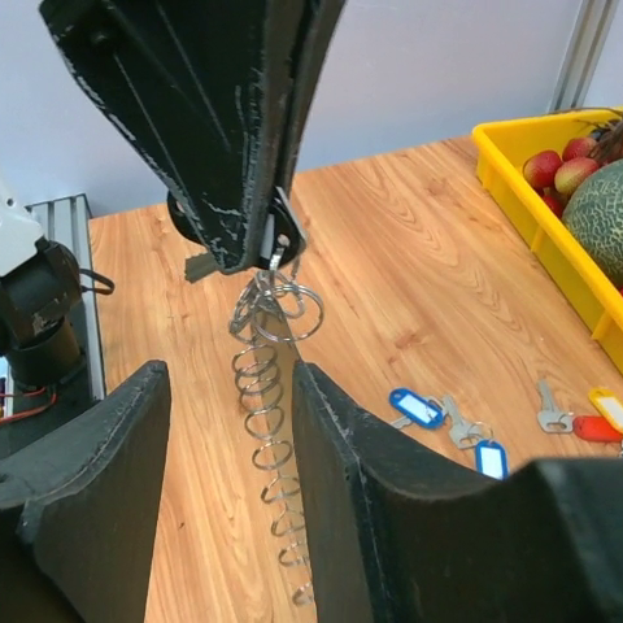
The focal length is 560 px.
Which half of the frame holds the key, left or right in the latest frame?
right
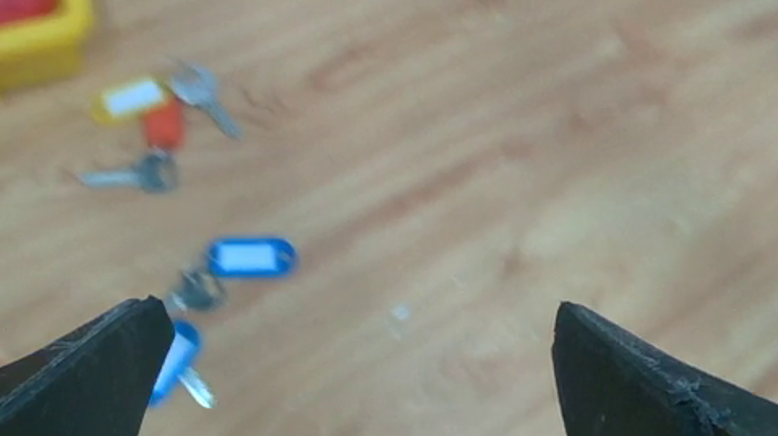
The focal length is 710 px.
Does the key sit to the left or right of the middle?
left
